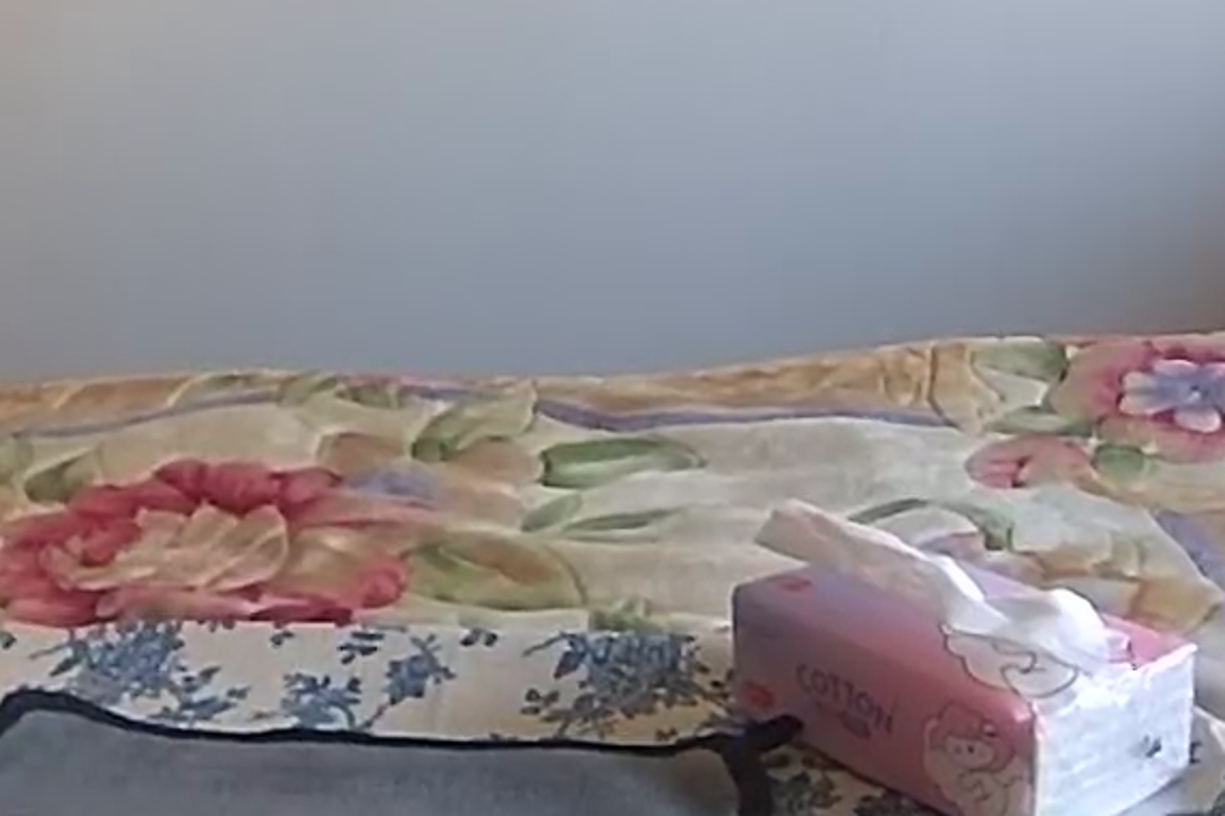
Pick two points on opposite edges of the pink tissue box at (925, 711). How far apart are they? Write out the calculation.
True span: about 17.2 cm
Edge pixels: (735, 680), (1189, 755)
Apparent span = sqrt((1189 - 735)^2 + (755 - 680)^2) = 460 px
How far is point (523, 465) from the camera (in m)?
0.985
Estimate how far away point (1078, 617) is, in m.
0.502
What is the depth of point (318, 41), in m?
1.773
